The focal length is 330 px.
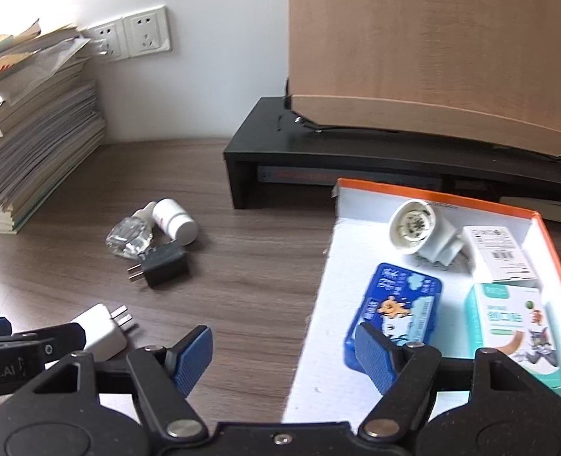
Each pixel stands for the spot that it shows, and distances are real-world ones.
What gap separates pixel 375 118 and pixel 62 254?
41.0 cm

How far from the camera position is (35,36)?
0.399m

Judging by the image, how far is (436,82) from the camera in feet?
1.111

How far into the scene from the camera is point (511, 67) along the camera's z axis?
30.6 centimetres

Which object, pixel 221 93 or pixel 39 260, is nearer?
pixel 39 260

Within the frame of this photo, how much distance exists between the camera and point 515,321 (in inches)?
8.33

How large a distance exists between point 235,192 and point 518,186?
34.3 centimetres

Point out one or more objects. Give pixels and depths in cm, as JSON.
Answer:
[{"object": "orange-rimmed box", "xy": [557, 276], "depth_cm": 22.8}, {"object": "blue tin", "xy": [395, 308], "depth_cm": 23.4}, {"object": "white plug", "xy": [417, 226], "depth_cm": 30.2}]

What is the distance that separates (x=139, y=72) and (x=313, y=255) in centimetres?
46.3

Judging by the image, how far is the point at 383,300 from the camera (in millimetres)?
241

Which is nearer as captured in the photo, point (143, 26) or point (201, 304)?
point (201, 304)

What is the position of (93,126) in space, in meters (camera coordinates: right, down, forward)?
(-0.361, -0.202, 0.562)

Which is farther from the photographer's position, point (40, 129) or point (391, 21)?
point (40, 129)

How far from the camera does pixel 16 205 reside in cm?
39.5

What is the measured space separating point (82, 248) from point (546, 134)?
59.6 centimetres

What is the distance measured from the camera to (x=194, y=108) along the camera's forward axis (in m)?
0.557

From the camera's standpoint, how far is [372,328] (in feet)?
0.393

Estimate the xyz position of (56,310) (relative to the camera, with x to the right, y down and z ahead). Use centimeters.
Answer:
(-23.5, 8.3, 28.9)
